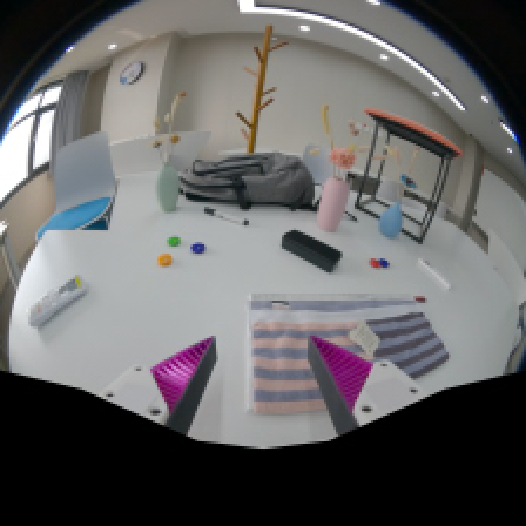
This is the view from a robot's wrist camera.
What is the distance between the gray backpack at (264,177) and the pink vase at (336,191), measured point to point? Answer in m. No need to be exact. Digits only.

0.23

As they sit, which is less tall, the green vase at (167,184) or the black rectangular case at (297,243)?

black rectangular case

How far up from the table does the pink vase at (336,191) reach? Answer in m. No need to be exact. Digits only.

0.14

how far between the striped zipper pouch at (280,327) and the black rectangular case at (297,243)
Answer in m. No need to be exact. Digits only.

0.21

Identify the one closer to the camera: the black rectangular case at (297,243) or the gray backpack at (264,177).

black rectangular case

